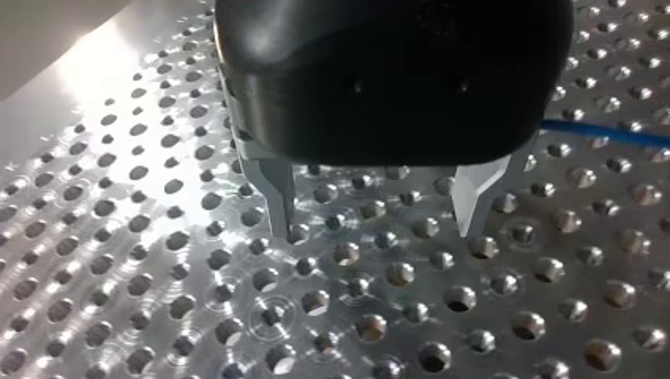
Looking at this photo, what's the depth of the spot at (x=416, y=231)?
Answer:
approximately 16 centimeters
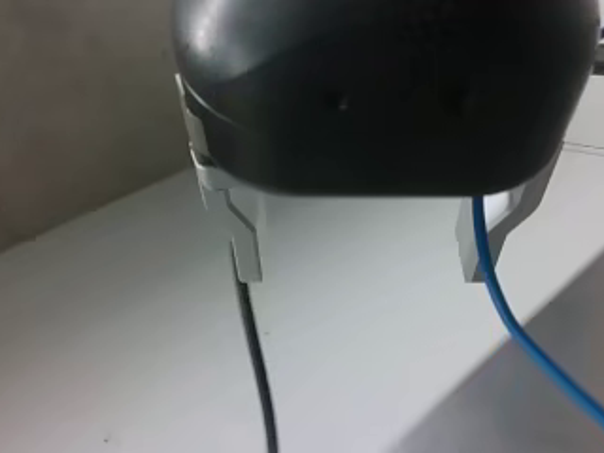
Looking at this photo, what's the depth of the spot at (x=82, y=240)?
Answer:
approximately 206 centimeters
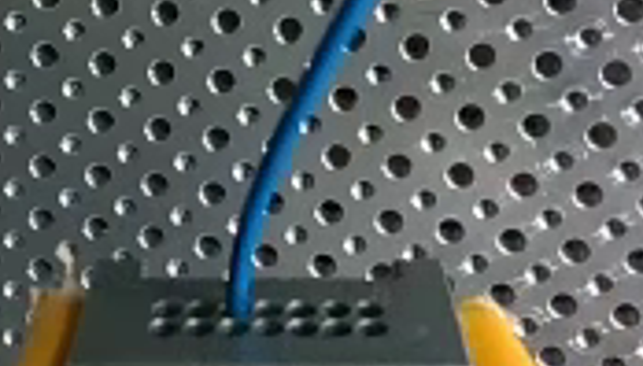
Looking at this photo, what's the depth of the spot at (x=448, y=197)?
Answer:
approximately 36 centimeters
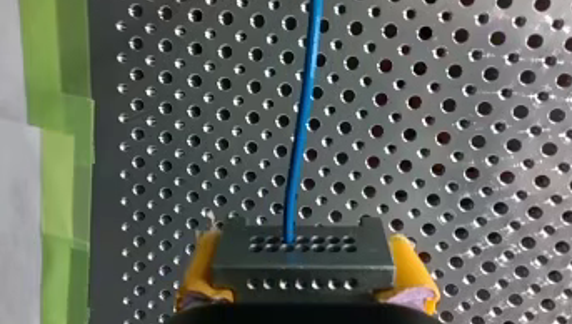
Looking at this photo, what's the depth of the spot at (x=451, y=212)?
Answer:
approximately 32 centimeters
